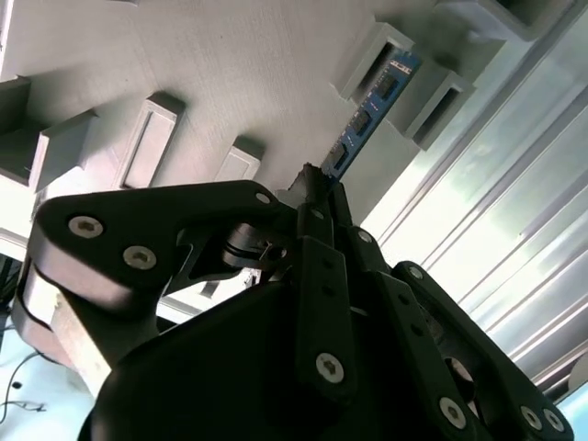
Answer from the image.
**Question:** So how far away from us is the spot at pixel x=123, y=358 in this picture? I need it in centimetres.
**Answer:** Estimated at 6 cm.

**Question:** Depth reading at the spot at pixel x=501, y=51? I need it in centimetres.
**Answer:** Roughly 18 cm from the viewpoint.

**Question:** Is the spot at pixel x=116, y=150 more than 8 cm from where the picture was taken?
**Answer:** Yes.

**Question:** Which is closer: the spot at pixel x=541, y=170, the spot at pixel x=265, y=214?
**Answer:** I'd say the spot at pixel x=265, y=214.

